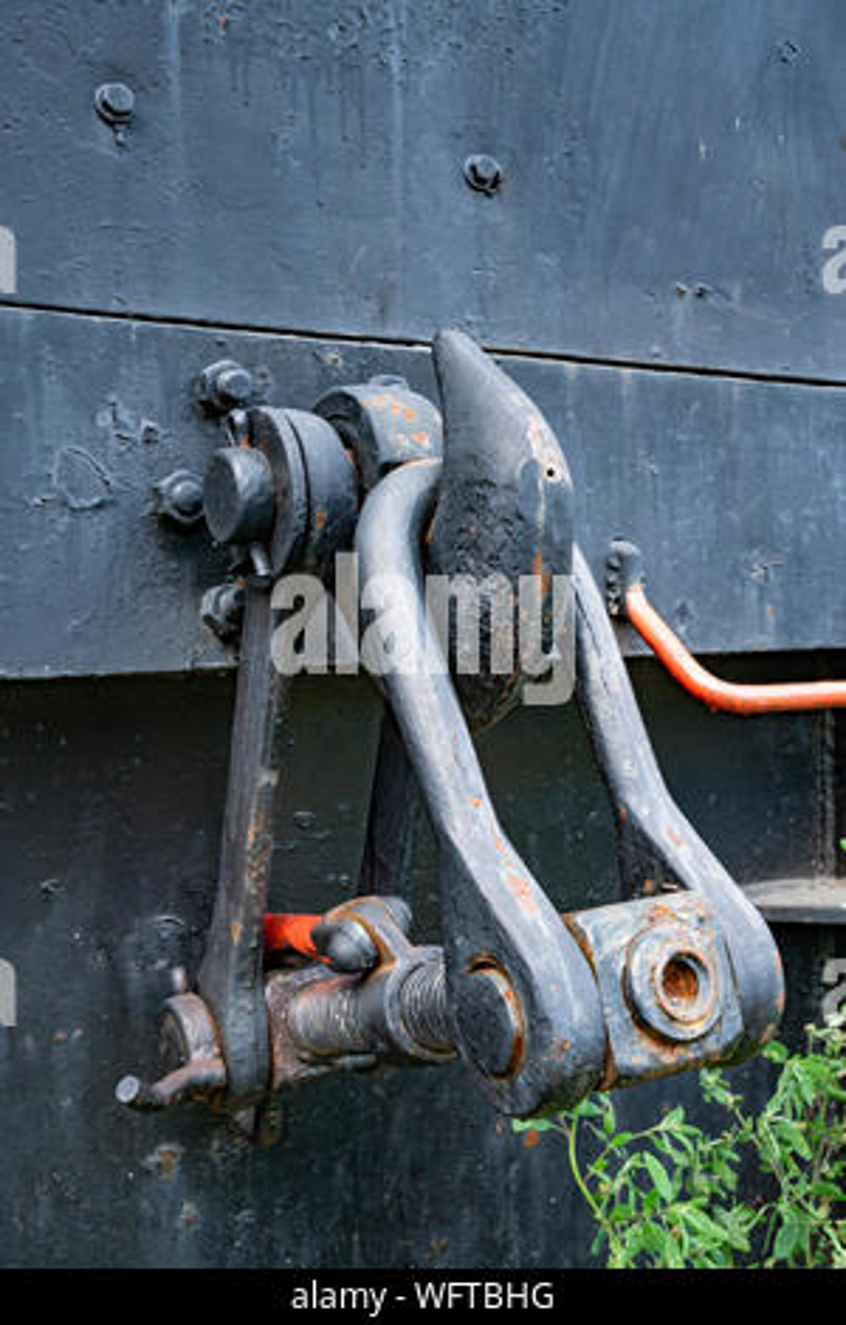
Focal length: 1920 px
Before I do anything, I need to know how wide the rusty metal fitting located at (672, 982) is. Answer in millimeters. 65
